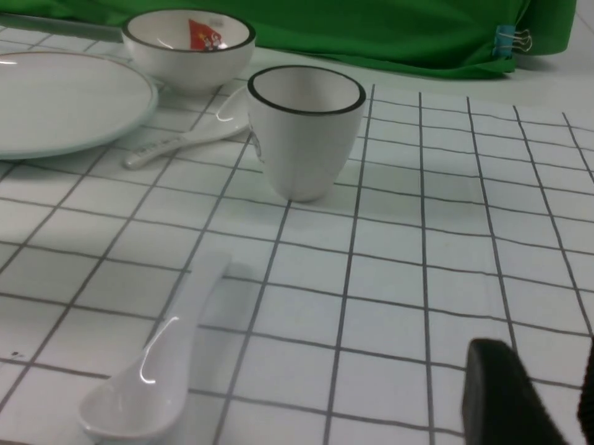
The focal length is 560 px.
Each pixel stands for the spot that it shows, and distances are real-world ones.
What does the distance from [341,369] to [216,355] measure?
0.212 feet

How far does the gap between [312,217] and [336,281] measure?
2.61 inches

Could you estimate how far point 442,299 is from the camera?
1.090 feet

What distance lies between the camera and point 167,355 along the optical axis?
0.287 meters

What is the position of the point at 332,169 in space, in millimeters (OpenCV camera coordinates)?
(24, -36, 384)

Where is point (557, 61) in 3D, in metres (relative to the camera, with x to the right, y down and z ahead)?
(0.329, -0.204, 0.691)

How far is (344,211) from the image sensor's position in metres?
0.401

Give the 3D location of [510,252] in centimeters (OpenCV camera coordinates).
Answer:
(14.5, 2.0, 37.3)

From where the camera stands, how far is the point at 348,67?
0.623 metres

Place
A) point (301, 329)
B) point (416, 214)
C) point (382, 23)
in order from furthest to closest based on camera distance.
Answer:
point (382, 23)
point (416, 214)
point (301, 329)

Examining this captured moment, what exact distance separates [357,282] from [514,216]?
149mm

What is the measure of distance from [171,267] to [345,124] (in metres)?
0.139

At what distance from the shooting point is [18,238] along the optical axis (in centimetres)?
35.6

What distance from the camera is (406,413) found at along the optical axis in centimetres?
26.7

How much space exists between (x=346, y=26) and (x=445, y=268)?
1.194ft

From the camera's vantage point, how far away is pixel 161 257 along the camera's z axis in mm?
349

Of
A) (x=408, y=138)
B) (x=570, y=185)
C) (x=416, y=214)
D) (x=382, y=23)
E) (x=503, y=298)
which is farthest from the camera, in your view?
(x=382, y=23)

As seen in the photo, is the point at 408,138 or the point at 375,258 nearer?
the point at 375,258

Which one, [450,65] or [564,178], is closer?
[564,178]

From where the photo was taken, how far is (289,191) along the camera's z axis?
0.398 m

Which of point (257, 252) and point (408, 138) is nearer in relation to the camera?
point (257, 252)

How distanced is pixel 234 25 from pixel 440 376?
40.0 centimetres

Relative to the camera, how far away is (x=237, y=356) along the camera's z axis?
29.0 centimetres
